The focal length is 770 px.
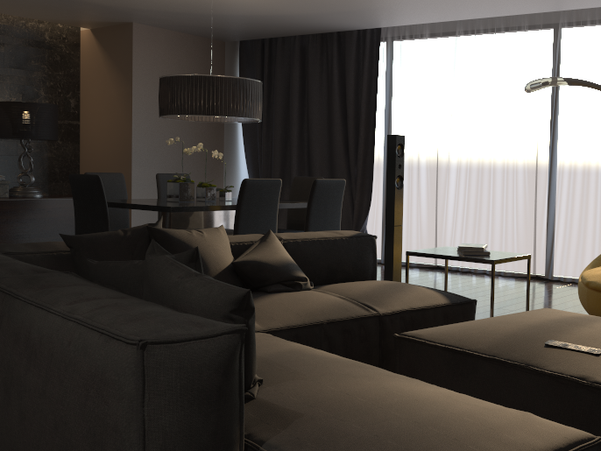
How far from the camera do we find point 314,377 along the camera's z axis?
2.29 m

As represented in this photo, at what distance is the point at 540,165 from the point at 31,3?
5026mm

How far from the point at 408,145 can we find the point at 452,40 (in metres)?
1.20

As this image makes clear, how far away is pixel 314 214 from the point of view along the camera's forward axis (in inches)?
229

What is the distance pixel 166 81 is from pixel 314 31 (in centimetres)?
273

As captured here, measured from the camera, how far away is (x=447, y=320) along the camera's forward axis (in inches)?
149

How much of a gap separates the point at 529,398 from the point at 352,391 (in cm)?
76

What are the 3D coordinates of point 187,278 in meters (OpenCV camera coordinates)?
(-0.31, 0.15, 2.19)

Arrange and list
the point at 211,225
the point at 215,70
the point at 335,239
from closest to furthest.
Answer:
the point at 335,239
the point at 211,225
the point at 215,70

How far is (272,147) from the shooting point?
913 cm

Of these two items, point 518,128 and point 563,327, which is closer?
point 563,327

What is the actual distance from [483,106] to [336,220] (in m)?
2.55

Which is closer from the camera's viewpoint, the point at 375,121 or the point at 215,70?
the point at 375,121

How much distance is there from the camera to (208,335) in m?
1.75

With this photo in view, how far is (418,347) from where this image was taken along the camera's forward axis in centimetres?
301

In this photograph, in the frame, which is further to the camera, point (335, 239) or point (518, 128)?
point (518, 128)

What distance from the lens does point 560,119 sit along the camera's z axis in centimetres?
716

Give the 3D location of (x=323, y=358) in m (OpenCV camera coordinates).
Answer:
(0.08, 0.44, 2.57)

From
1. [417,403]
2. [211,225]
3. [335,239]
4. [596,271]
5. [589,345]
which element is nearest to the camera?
[417,403]

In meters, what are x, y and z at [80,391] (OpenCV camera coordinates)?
(-0.50, 0.38, 1.85)

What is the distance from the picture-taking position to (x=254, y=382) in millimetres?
2199

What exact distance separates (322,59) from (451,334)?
612 centimetres

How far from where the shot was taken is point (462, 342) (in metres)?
2.90
